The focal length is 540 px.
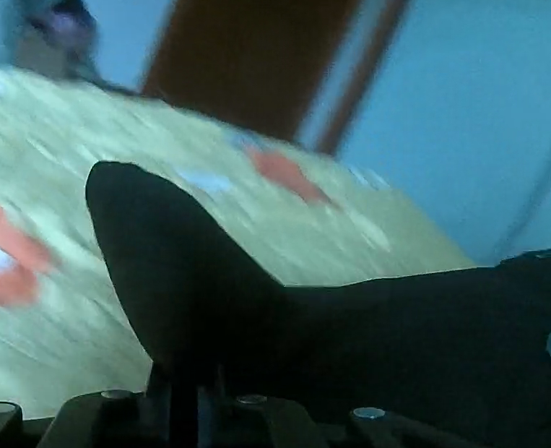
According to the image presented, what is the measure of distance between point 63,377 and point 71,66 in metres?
2.036

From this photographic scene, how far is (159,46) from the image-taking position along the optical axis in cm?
234.9

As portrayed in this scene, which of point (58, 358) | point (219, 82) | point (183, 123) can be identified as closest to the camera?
point (58, 358)

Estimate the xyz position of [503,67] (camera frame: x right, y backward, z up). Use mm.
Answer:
(560, -1178, 374)

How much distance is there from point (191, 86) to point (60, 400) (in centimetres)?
234.0

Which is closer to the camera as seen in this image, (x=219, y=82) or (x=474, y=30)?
(x=474, y=30)

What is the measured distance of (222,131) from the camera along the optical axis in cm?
70.2

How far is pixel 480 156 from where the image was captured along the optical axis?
1.197 m

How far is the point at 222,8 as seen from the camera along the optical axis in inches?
90.47

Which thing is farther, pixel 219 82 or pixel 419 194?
pixel 219 82

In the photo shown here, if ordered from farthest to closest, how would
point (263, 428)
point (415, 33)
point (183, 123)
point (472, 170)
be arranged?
point (415, 33), point (472, 170), point (183, 123), point (263, 428)

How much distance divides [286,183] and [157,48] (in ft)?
6.450

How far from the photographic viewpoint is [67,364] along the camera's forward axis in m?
0.258

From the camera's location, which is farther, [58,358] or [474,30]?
[474,30]

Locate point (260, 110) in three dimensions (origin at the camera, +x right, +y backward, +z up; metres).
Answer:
(-0.068, -2.648, 0.563)

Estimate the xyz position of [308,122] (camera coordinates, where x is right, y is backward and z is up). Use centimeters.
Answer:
(17.7, -272.3, 51.7)

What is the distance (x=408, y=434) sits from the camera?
87mm

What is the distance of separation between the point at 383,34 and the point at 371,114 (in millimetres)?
257

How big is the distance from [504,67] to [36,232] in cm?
116.9

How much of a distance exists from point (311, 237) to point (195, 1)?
2.015 m

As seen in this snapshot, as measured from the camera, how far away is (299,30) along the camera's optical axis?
250.6 cm

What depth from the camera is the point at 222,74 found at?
246.9 cm

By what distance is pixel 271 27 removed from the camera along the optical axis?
8.013 ft
